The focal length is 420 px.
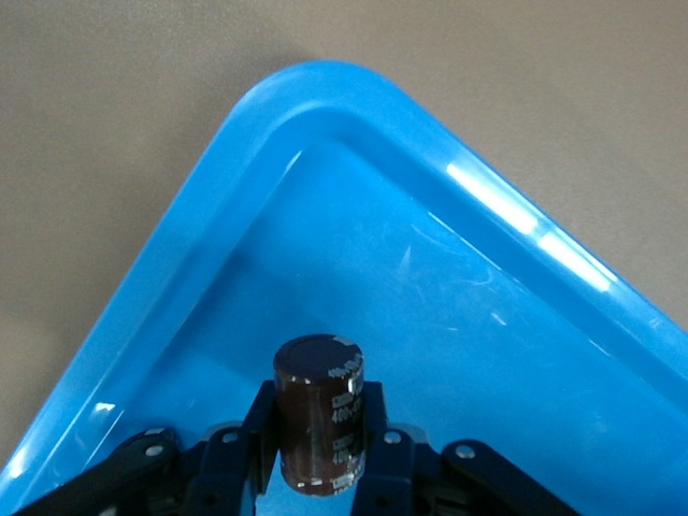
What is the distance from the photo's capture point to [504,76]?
15.4 centimetres

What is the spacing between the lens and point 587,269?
143mm

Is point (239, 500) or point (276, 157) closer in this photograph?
point (239, 500)

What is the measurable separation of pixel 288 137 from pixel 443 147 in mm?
50

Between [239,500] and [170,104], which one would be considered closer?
[239,500]

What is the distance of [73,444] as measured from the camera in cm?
16.3

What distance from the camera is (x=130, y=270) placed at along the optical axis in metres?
0.14

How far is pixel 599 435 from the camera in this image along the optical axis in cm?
20.2

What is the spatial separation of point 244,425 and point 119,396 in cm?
7.6

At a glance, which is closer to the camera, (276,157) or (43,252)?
(276,157)

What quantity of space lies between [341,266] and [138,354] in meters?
0.09

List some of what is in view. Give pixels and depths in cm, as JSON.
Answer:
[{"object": "dark brown capacitor", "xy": [319, 414], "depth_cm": 12.7}]

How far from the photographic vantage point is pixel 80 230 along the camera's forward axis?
16.6 cm

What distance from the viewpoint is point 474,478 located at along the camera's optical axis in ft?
0.33

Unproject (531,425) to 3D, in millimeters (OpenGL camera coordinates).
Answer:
(89, -78, -199)

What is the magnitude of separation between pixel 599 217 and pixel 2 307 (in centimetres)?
25.3

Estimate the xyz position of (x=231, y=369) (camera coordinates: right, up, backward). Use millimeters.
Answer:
(-51, -47, -182)

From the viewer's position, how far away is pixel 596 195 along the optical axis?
169 millimetres
